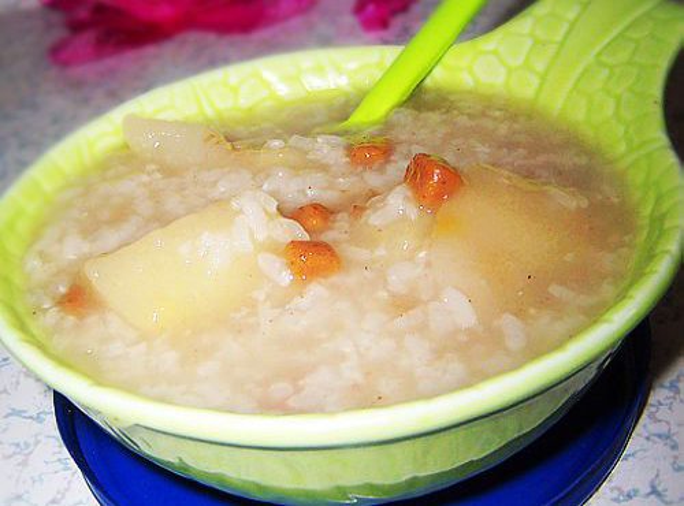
From the image, the width of the orange berry at (431, 181) is estimated at 0.009 metres.
In the real world, the longest dimension of the soup broth at (329, 260) is about 0.109 metres.
Relative to the camera, the soup broth at (329, 260) sits at a depth of 0.252 metres.
